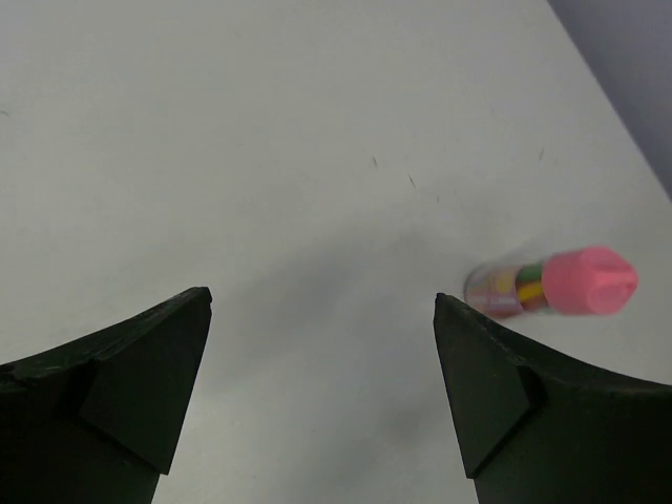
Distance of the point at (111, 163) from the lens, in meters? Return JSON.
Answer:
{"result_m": 0.302}
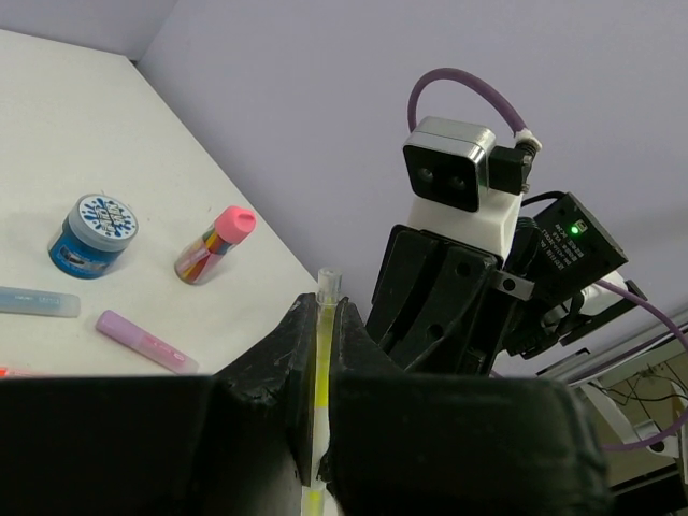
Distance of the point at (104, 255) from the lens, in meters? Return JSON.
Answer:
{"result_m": 0.437}
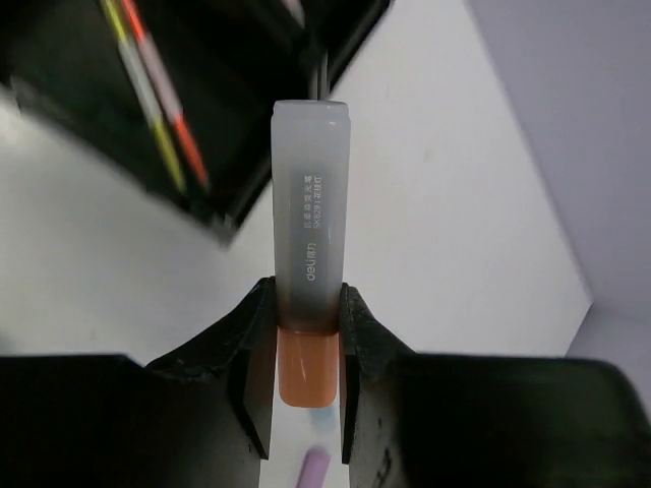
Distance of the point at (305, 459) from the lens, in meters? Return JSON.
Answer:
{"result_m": 0.397}
